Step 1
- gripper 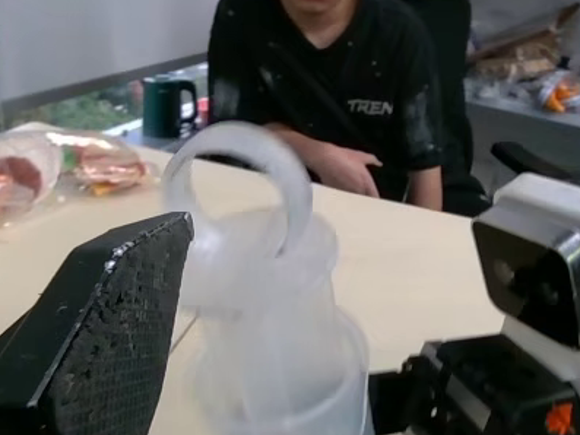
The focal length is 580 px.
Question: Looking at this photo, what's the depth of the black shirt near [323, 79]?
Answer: About 0.972 m.

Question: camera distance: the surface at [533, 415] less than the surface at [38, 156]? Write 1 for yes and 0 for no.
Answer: 1

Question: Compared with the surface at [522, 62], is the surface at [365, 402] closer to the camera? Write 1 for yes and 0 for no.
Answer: 1

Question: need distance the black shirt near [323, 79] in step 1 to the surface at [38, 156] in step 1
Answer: About 0.520 m.

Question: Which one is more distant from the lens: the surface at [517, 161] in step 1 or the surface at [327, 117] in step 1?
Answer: The surface at [517, 161] in step 1.

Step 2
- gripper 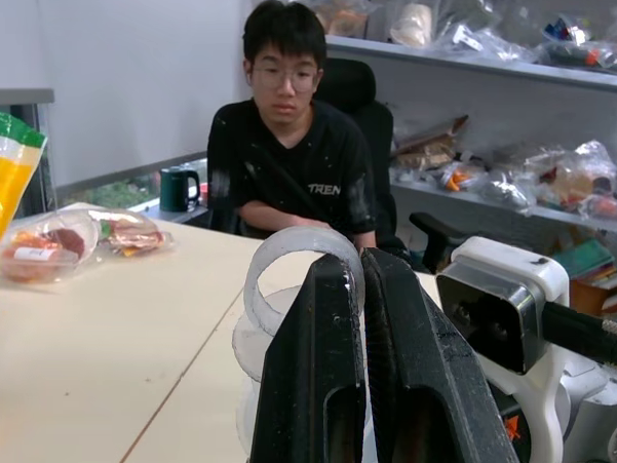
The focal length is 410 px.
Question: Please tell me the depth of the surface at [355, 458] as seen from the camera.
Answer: About 0.062 m.

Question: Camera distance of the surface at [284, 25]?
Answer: About 0.841 m.

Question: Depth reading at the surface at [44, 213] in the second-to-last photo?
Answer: About 0.570 m.

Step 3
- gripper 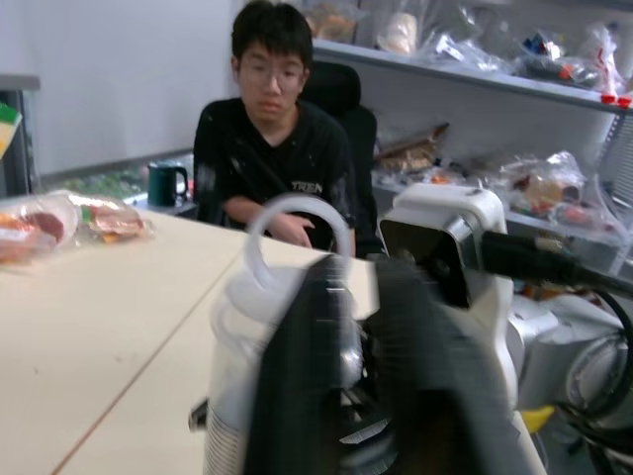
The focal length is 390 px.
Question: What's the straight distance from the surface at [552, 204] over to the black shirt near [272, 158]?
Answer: About 1.043 m.

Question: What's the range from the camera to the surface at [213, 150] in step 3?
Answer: About 0.970 m.

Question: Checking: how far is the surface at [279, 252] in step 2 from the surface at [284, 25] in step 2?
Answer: About 0.860 m.

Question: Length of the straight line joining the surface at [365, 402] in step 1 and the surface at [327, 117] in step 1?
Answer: About 0.855 m.

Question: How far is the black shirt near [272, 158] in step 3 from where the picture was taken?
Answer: About 0.961 m.

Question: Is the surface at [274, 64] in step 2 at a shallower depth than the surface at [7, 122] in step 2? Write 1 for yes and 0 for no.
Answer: 0

